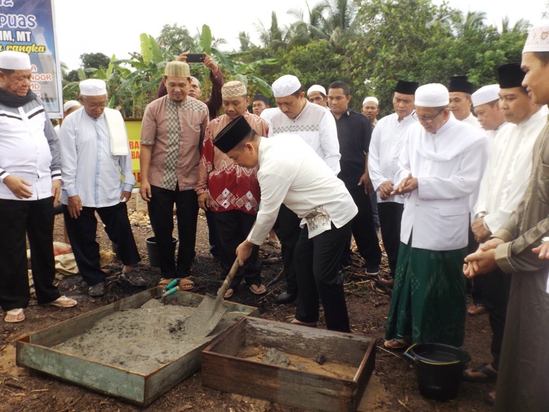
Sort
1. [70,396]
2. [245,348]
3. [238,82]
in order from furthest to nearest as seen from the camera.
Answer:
[238,82], [245,348], [70,396]

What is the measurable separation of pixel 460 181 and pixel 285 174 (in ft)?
3.87

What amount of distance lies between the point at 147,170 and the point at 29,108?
3.76 ft

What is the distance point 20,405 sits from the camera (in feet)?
9.45

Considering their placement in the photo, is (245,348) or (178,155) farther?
(178,155)

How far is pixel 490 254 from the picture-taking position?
6.69ft

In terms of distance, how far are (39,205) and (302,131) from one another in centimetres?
244

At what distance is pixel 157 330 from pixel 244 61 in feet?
79.7

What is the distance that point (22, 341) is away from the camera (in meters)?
3.14

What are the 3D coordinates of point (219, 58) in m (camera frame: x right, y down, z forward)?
(-1.37, -3.65, 11.76)

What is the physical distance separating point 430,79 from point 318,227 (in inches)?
468

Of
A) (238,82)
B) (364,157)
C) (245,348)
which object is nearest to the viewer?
(245,348)

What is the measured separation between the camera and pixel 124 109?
49.5 ft

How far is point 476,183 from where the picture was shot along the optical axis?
327 cm

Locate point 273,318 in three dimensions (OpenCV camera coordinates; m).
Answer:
(-0.01, 1.00, 4.21)

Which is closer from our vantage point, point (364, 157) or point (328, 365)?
point (328, 365)

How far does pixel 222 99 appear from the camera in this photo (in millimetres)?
4457

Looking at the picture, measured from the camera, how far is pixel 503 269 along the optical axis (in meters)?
1.98

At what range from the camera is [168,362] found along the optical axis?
3006 mm

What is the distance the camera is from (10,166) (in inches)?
153

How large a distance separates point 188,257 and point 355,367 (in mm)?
2220

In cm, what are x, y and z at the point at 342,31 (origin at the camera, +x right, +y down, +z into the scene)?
(387, -984, 2694)

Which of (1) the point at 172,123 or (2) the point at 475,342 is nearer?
(2) the point at 475,342
